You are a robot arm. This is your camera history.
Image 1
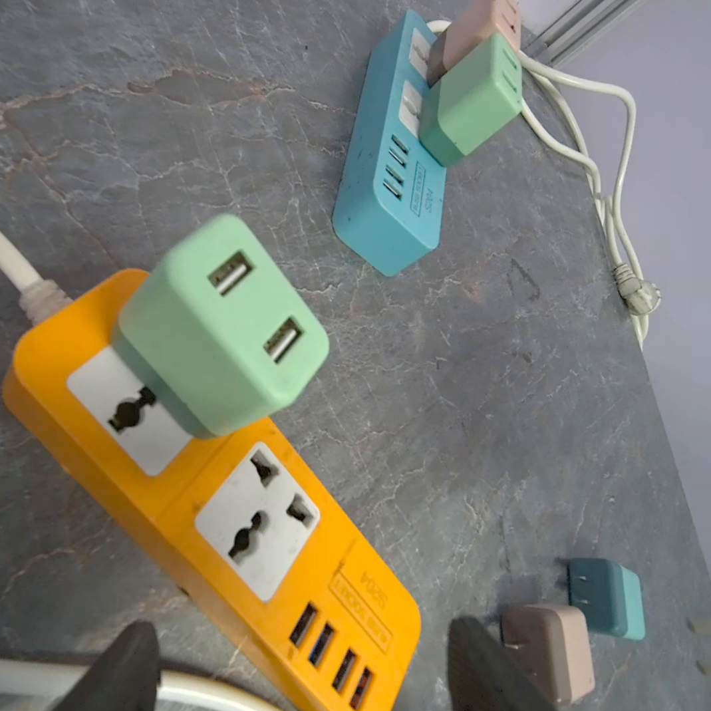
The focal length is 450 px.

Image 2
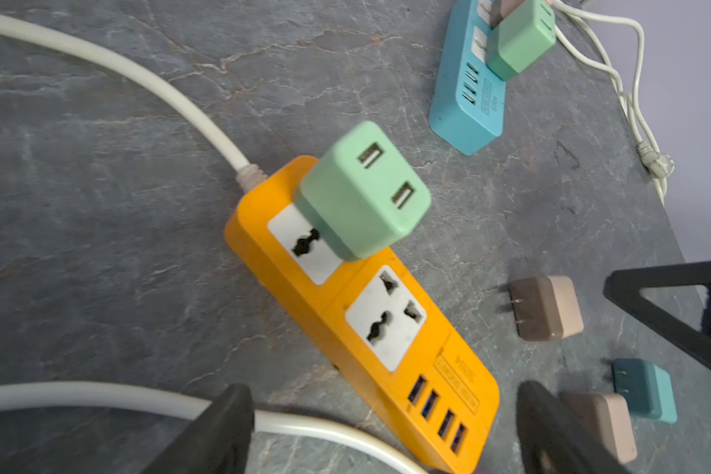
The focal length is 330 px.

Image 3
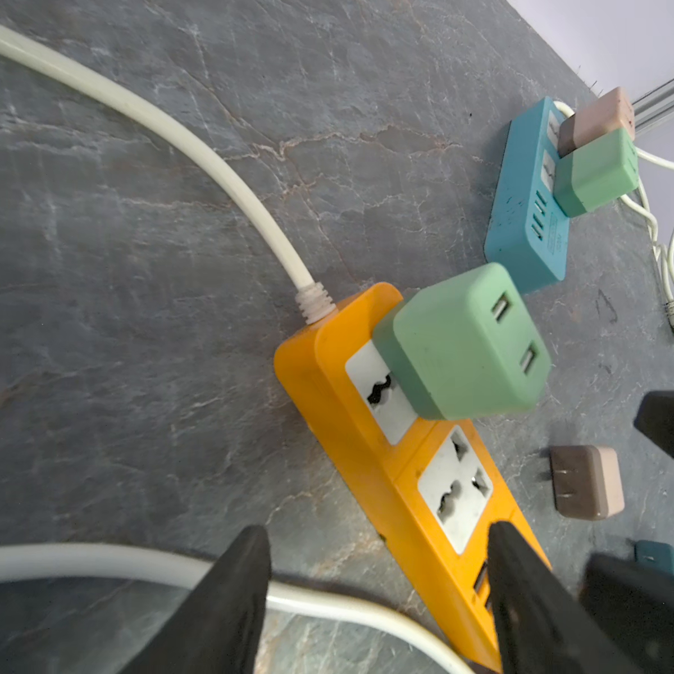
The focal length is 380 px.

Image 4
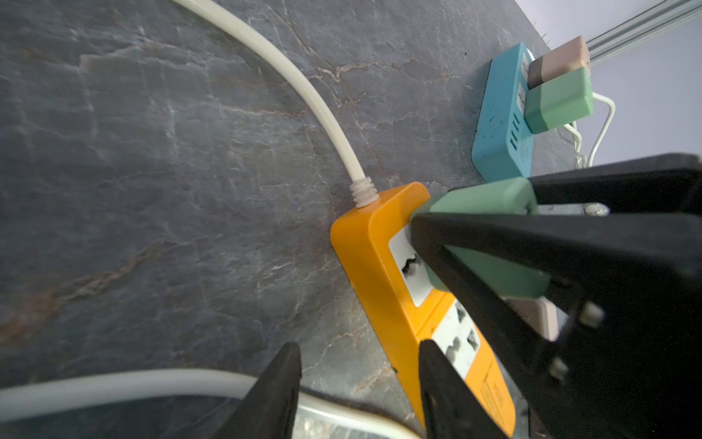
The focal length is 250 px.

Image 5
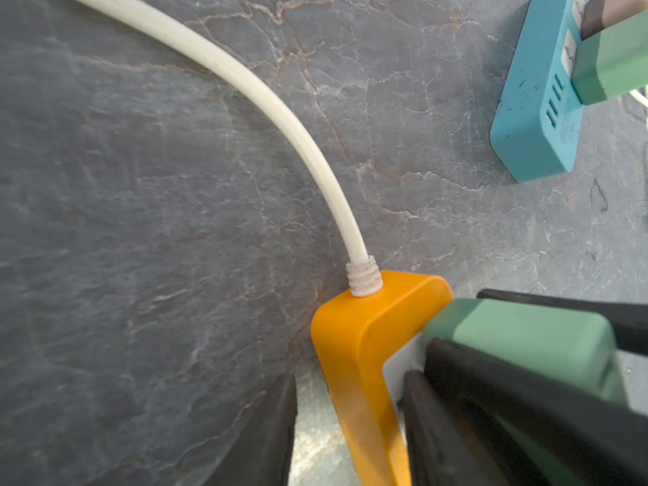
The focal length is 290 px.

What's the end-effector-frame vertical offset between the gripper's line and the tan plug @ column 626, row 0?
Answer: 13.0 centimetres up.
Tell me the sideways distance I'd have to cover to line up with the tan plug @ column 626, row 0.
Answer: 19.3 centimetres to the right.
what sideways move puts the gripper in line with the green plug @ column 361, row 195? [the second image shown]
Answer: 0.5 centimetres to the left.
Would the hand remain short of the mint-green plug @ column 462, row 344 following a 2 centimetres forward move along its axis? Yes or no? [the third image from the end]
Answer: Yes.
